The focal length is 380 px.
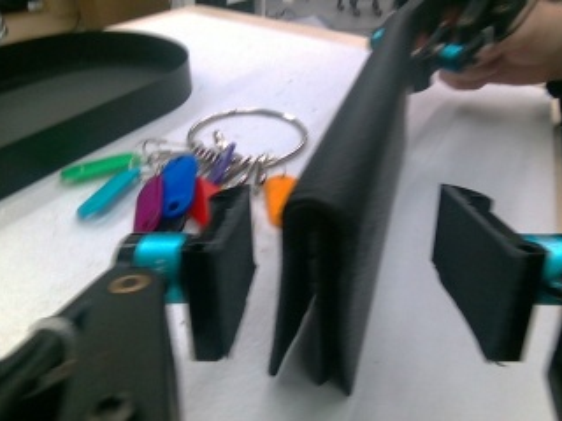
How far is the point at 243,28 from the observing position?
1.701ft

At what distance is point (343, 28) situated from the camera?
2784 millimetres

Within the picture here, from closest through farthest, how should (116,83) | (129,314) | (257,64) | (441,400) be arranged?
(129,314), (441,400), (116,83), (257,64)

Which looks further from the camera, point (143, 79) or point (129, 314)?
point (143, 79)

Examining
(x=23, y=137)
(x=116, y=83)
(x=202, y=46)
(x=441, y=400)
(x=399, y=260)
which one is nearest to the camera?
(x=441, y=400)

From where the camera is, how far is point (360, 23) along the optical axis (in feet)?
9.598

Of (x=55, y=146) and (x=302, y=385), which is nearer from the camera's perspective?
(x=302, y=385)

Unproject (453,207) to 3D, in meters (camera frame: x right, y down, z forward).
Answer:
(0.043, -0.001, 0.092)

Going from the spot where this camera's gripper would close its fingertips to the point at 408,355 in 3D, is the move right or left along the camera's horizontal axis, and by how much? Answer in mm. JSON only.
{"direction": "right", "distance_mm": 34}

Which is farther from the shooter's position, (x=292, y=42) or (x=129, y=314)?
(x=292, y=42)

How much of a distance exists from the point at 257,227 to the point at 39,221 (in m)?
0.118

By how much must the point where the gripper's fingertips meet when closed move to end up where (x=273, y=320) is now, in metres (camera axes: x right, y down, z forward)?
(-0.022, 0.042, 0.057)

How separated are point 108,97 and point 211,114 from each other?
9.5cm

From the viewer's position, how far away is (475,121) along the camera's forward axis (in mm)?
329

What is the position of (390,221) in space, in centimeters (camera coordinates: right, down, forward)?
(6.5, 0.7, 22.1)

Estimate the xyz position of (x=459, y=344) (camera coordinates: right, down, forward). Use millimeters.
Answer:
(77, 58, 159)

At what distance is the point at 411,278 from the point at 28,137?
0.230 meters

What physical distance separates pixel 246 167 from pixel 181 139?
0.067 meters

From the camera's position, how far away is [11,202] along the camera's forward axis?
0.228m

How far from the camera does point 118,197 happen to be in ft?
0.760

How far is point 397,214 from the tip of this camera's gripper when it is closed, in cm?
12.6

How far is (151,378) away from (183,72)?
1.031ft

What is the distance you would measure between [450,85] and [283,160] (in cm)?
17.2

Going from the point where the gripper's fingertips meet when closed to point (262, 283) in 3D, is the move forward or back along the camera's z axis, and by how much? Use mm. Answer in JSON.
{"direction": "forward", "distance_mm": 73}

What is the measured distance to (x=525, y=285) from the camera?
68 mm

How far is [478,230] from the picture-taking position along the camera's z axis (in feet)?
0.266

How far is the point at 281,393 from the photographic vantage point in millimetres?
143
